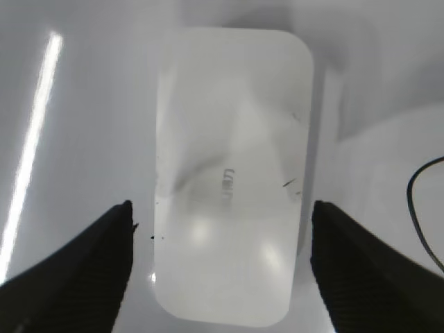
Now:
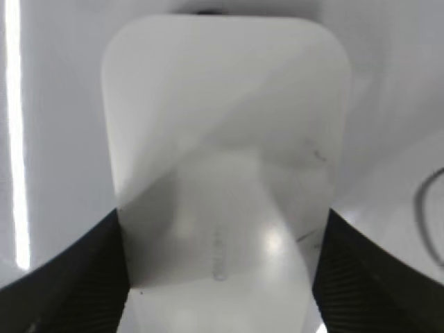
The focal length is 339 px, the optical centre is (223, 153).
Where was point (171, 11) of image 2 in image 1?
[266, 25]
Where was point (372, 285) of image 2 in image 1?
on the gripper
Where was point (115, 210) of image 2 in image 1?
on the gripper
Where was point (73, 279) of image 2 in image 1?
on the gripper
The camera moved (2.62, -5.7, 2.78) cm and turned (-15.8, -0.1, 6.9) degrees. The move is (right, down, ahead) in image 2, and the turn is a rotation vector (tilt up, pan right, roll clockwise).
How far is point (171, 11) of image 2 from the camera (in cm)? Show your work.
Match in image 1: (266, 25)
Lens distortion: small
Corrected for the turn = (266, 25) rotated by (15.8, 0.1, -6.9) degrees = (249, -103)
Disparity in y = -103 − 11 = -114 px
Pixels from centre = -103 − 153 = -256 px
Depth = (focal length × move down − pixels from centre × move ahead) ÷ disparity = (339 × (-5.7) − (-256) × 2.78) ÷ (-114) = (-1932.3 − (-711.68)) ÷ (-114) = -1220.62 ÷ (-114) = 10.7 cm
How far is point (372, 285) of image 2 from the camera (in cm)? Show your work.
Match in image 1: it moves with the camera, so can't triangulate
Depth by eye ≈ 7.2 cm
